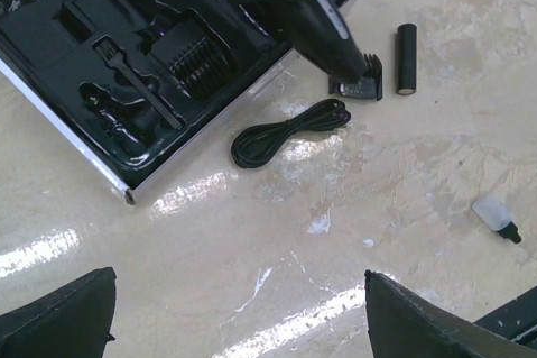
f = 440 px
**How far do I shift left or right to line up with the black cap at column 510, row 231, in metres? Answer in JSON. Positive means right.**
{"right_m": 0.242}

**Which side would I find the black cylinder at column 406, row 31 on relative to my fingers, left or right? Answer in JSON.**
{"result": "right"}

